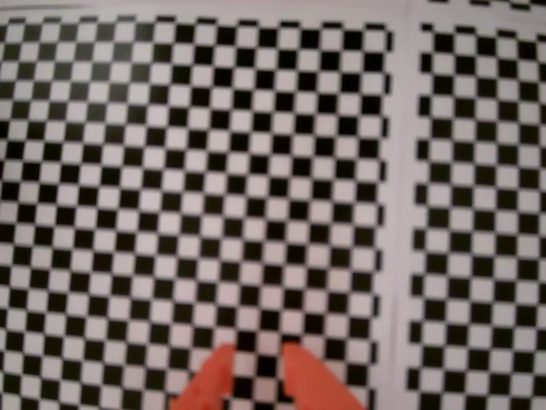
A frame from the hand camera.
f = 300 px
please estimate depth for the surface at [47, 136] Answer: About 9.3 cm.
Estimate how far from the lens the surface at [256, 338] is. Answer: About 9.0 cm.
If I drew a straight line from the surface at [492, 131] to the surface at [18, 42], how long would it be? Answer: About 15.2 cm.
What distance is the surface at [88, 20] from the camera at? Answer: About 9.2 cm.
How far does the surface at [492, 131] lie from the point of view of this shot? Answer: About 9.0 cm.
